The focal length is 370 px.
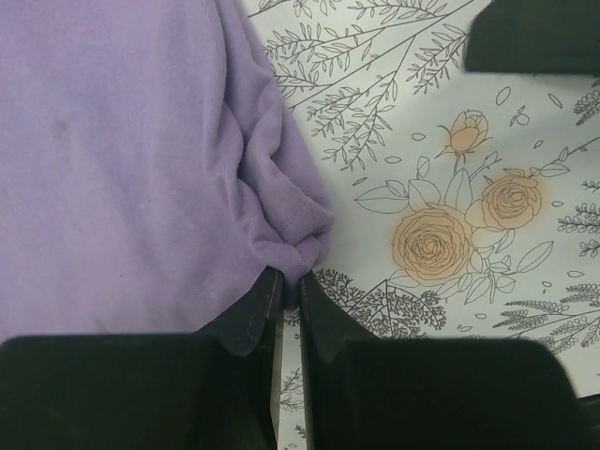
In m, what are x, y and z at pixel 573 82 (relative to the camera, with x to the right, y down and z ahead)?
(0.121, -0.063, 0.157)

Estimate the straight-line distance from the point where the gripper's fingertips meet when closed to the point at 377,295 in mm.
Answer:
68

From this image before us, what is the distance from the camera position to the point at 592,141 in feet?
0.529

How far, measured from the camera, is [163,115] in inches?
7.16

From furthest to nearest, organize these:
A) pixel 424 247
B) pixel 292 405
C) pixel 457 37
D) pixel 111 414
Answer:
pixel 292 405, pixel 424 247, pixel 457 37, pixel 111 414

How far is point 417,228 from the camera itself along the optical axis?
183 mm

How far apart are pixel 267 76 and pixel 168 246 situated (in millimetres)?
103

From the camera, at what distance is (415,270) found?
18.9cm

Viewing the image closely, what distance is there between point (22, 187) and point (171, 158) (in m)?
0.100

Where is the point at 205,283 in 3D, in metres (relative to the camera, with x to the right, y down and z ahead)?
(-0.048, 0.031, 0.204)

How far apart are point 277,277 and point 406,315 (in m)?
0.097

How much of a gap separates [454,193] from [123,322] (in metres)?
0.202

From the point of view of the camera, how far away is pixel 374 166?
0.180m

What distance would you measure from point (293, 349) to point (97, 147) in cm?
15.6

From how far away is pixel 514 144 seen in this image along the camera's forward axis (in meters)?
0.167

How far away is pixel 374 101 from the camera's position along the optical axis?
0.172 meters

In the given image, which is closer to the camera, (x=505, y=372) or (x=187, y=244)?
(x=505, y=372)

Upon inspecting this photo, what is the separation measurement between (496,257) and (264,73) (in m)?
0.144

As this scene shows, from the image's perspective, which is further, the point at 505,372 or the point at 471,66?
the point at 471,66

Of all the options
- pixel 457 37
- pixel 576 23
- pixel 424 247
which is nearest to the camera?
pixel 576 23

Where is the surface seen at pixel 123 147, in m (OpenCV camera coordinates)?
(-0.090, -0.043, 0.194)

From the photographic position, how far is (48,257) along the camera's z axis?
222 mm

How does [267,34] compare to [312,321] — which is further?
[267,34]

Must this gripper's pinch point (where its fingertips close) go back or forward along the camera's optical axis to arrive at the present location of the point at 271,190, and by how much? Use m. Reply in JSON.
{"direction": "forward", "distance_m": 0.018}

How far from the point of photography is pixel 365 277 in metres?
0.194

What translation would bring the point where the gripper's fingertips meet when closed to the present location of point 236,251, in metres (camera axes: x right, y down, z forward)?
(-0.028, -0.006, 0.041)

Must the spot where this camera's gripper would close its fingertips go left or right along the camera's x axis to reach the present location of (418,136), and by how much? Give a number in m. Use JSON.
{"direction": "right", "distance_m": 0.061}
